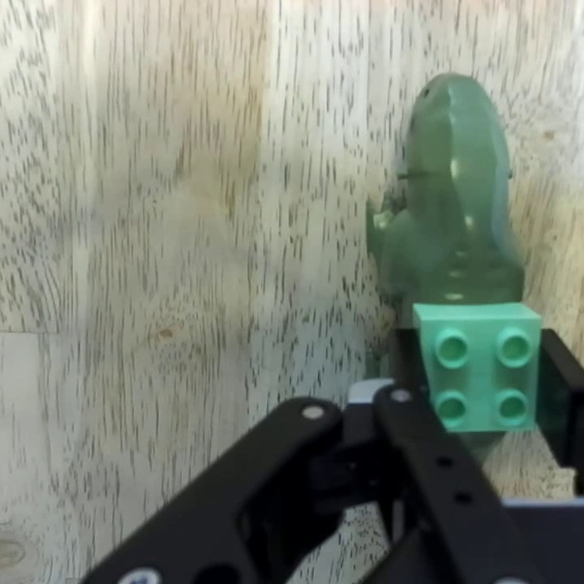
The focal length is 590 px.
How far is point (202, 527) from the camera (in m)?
0.088
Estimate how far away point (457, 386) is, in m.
0.156
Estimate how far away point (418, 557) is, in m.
0.084
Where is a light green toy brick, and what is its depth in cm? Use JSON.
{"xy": [478, 337], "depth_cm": 15.5}
